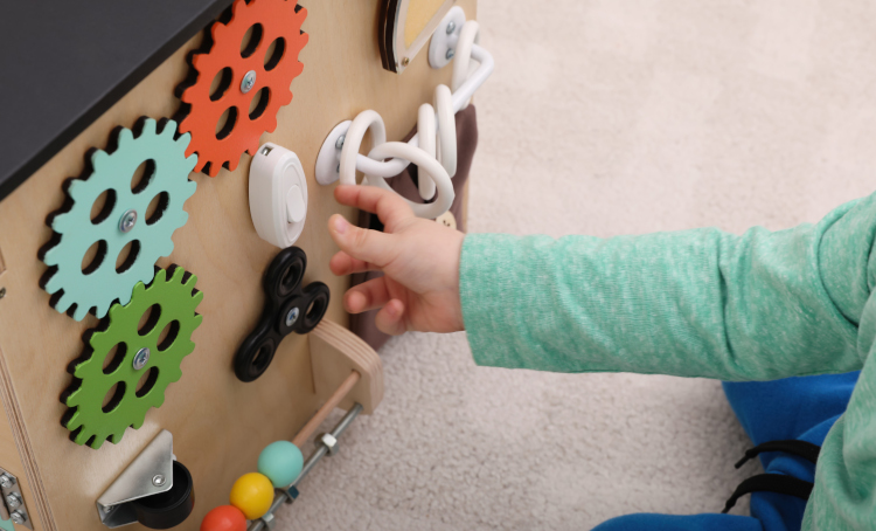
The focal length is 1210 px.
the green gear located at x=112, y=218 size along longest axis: 96 millimetres.
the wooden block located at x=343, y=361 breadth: 43 millimetres.
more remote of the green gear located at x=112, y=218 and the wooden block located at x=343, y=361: The wooden block.
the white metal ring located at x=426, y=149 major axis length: 55 millimetres.
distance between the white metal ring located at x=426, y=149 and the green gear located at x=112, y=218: 211 millimetres.
